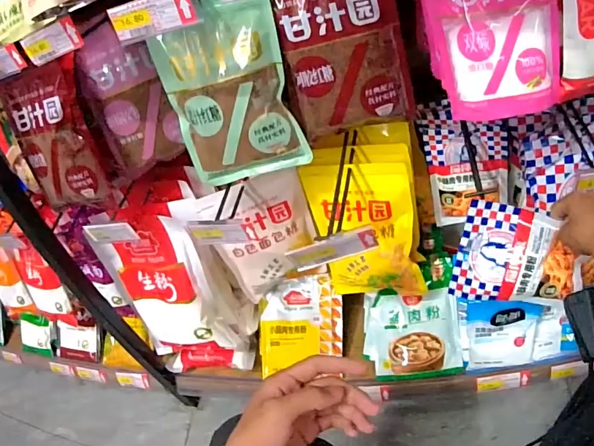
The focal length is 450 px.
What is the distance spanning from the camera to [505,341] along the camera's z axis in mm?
661

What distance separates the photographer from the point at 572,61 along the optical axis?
0.392 metres

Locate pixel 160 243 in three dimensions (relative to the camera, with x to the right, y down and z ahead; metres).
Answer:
(-0.214, 0.037, 0.688)

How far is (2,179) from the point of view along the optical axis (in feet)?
1.750

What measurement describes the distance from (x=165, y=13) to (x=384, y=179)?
1.215ft

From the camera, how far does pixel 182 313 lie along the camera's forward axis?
0.735 metres

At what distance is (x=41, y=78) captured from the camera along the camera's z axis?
508mm

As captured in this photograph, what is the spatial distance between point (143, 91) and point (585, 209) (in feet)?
1.850

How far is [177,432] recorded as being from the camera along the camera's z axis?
0.931 m

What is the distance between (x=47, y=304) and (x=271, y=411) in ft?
2.276

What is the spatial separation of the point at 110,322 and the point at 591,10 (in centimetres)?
84.3

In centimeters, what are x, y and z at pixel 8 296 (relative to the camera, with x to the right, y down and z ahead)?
(-65.1, 18.9, 85.8)

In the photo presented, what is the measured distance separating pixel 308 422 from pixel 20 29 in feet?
1.764

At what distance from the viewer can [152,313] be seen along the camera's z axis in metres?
0.763

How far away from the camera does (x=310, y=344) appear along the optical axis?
0.795 meters

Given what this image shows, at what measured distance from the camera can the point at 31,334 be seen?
0.977 m

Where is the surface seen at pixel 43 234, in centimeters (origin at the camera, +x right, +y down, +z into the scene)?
(-38.4, 3.1, 60.4)
